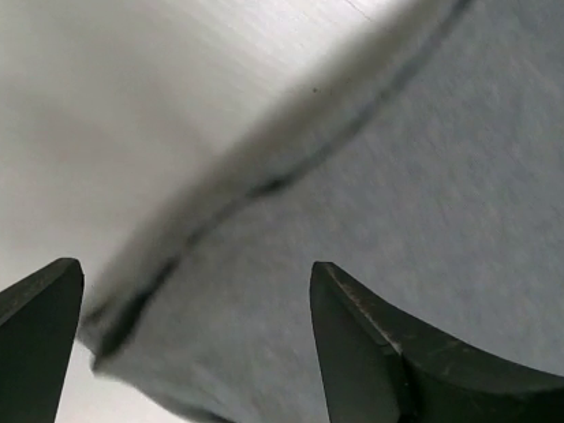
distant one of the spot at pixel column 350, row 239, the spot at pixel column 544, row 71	the spot at pixel column 350, row 239
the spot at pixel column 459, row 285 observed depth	26 cm
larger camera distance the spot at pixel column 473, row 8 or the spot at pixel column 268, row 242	the spot at pixel column 268, row 242
